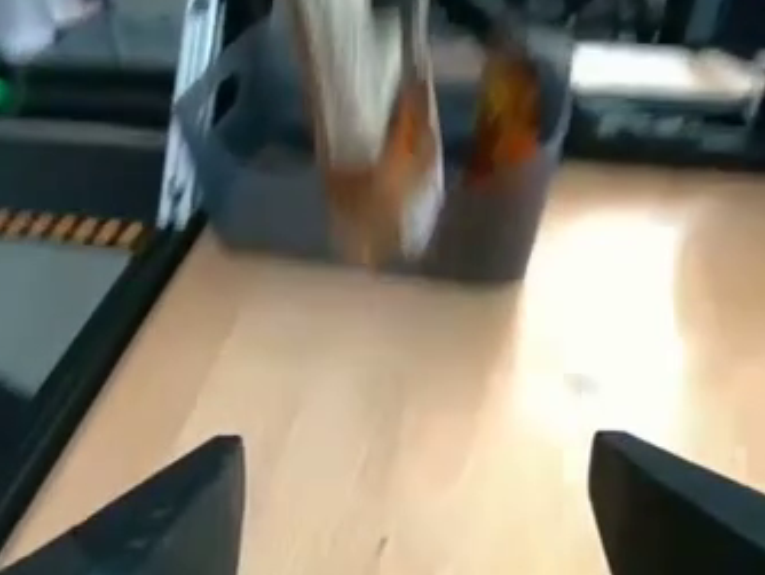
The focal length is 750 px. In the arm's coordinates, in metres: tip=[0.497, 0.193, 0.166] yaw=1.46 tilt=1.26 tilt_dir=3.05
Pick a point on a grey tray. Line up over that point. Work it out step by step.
Grey tray: pixel (259, 177)
Spot straight below the gripper: below the picture
Error right in the picture ≈ -0.059 m
Error up in the picture ≈ 0.276 m
Picture right, in the arm's axes = (cos(yaw), sin(yaw)) = (cos(1.46), sin(1.46)) = (0.111, 0.994)
Picture up, in the arm's axes = (-sin(yaw), cos(yaw)) = (-0.994, 0.111)
Move = error right · picture right + error up · picture up = -0.059 · (0.111, 0.994) + 0.276 · (-0.994, 0.111) = (-0.281, -0.028) m
New position = tip + move = (0.497, 0.193) + (-0.281, -0.028) = (0.216, 0.165) m
Length of the move = √((-0.281)² + (-0.028)²) = 0.282 m
Lined up before moving (within 0.02 m)? 0.282 ≥ 0.02, so no
